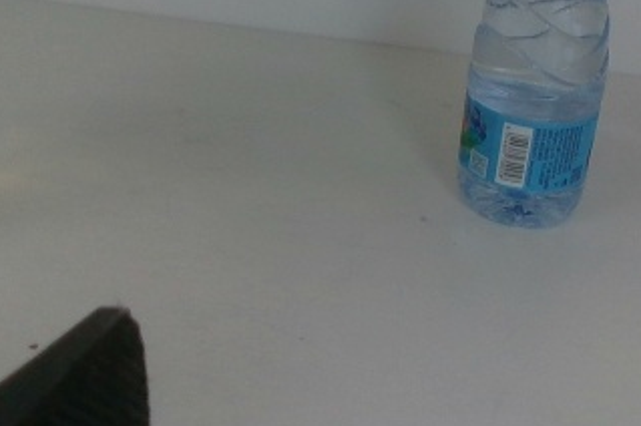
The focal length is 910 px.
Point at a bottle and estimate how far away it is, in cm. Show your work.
Location: (541, 55)
Endpoints: (475, 41), (608, 60)
Size in pixels = √((608 - 475)² + (60 - 41)²) = 134 px
Real size ≈ 6.2 cm
Depth = focal length × real size / size in pixels = 910 × 6.2 / 134 = 42.1 cm
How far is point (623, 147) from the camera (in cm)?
55.8
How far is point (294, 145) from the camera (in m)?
0.525
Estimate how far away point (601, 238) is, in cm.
46.1
